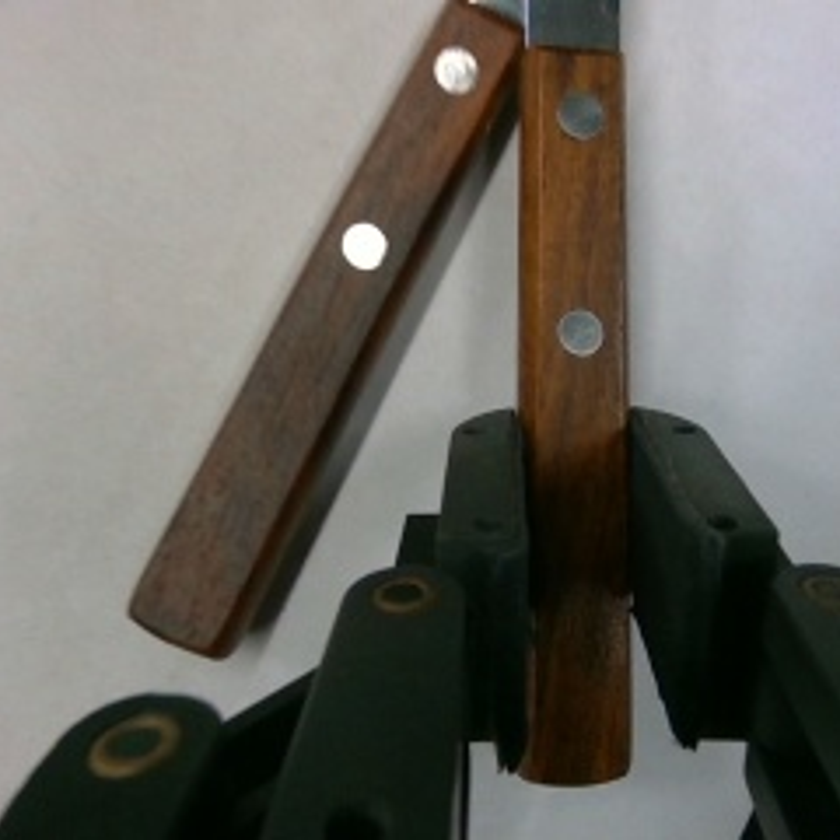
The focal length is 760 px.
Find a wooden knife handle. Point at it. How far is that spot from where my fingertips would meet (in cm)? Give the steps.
Where the fingertips would meet: pixel (575, 471), depth: about 11.4 cm
Wooden knife handle: pixel (239, 533), depth: about 10.6 cm
Ahead = object depth - fingertip depth = 10.6 - 11.4 = -0.8 cm
Right of the fingertips: about -4.7 cm
Down from the fingertips: about 0.8 cm
Total distance = sqrt(ahead^2 + right^2 + down^2) = sqrt((-0.8)^2 + (-4.7)^2 + 0.8^2) = 4.8 cm
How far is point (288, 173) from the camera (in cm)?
11.3
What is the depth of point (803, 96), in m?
0.113
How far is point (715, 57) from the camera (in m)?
0.112
